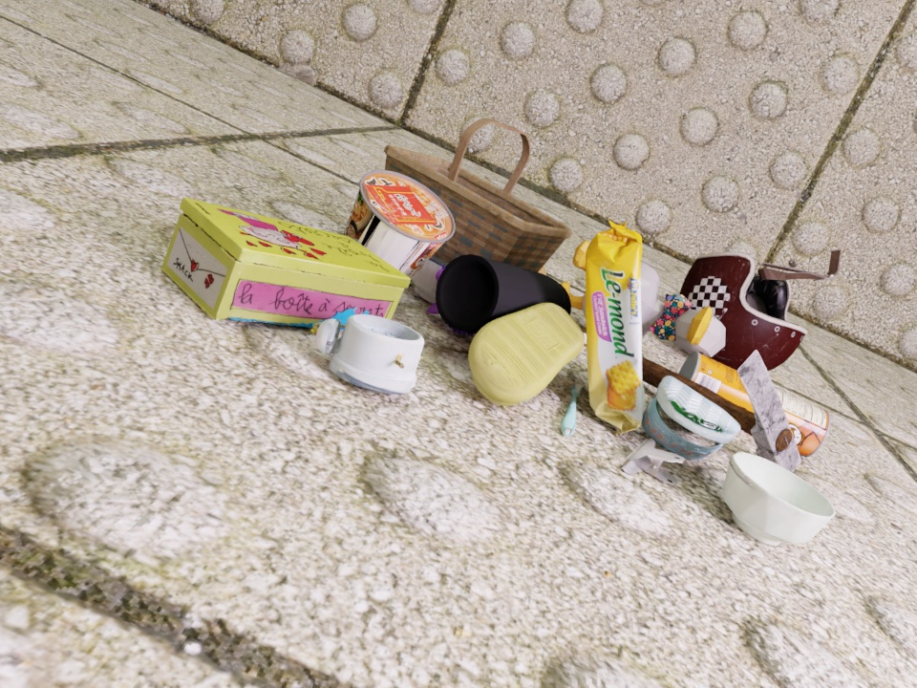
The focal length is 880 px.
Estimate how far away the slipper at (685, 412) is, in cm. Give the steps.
Edges: (660, 382), (740, 433)
Actual span across the line of sight ≈ 11.3 cm
Apparent span = √((740 − 660)² + (433 − 382)²) = 95 px
Depth = focal length × actual span / apparent span = 880 × 11.3 / 95 = 104.7 cm
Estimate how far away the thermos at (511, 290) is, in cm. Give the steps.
Edges: (437, 313), (559, 283)
Actual span across the line of sight ≈ 15.1 cm
Apparent span = √((559 − 437)² + (313 − 283)²) = 126 px
Depth = focal length × actual span / apparent span = 880 × 15.1 / 126 = 105.5 cm
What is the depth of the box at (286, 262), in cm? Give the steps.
Edges: (168, 249), (398, 304)
Actual span across the line of sight ≈ 24.4 cm
Apparent span = √((398 − 168)² + (304 − 249)²) = 236 px
Depth = focal length × actual span / apparent span = 880 × 24.4 / 236 = 91.0 cm
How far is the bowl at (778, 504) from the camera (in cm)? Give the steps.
Edges: (729, 463), (831, 519)
Actual span across the line of sight ≈ 12.2 cm
Apparent span = √((831 − 729)² + (519 − 463)²) = 116 px
Depth = focal length × actual span / apparent span = 880 × 12.2 / 116 = 92.6 cm
